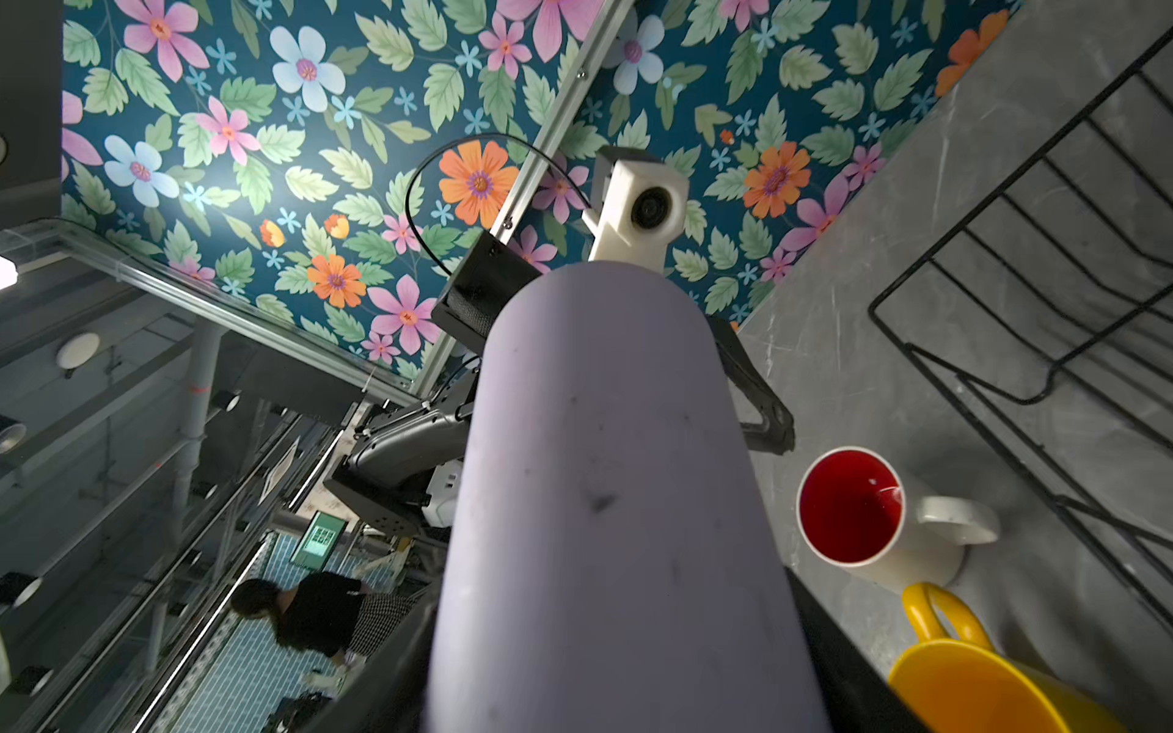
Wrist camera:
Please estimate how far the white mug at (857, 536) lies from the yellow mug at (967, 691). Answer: Approx. 11.0 centimeters
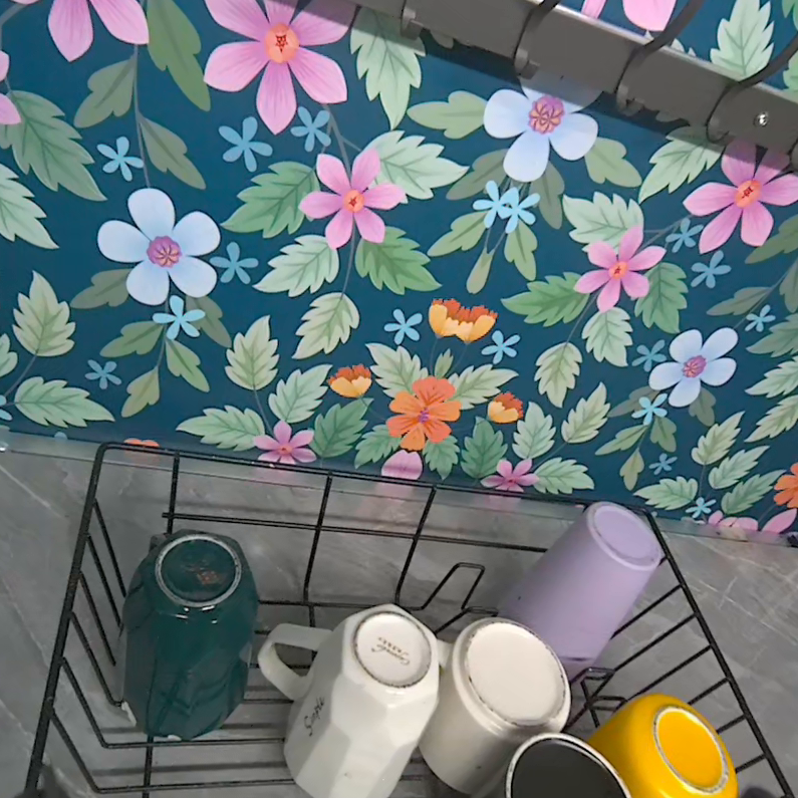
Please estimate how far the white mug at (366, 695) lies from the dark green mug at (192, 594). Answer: Approx. 10.8 centimeters
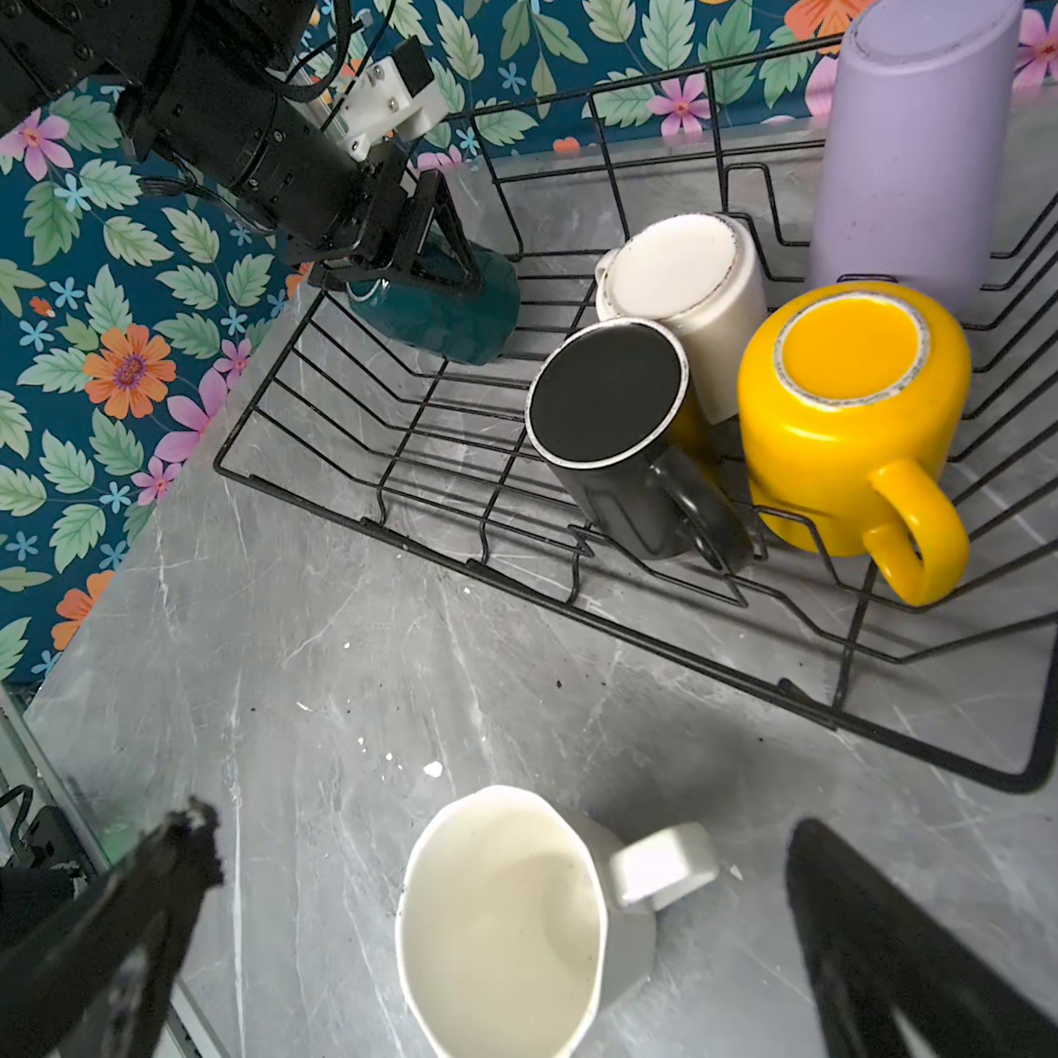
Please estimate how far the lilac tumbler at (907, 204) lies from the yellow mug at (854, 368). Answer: Approx. 11.0 centimeters
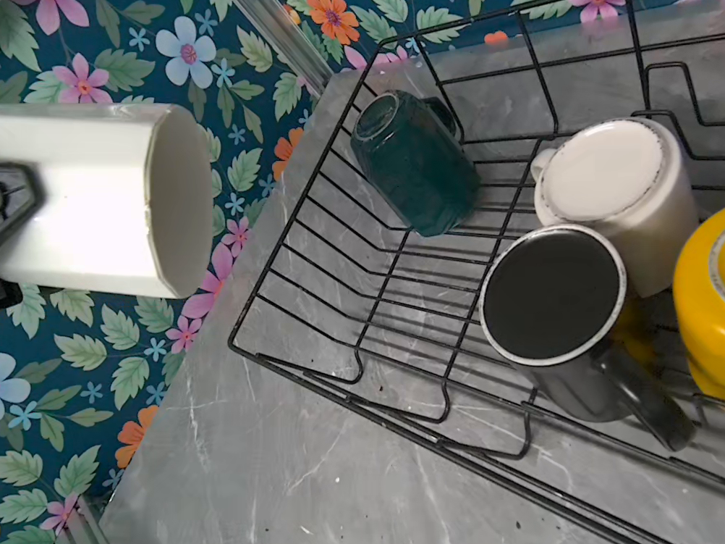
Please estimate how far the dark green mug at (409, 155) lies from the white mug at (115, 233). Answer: Approx. 27.7 centimeters
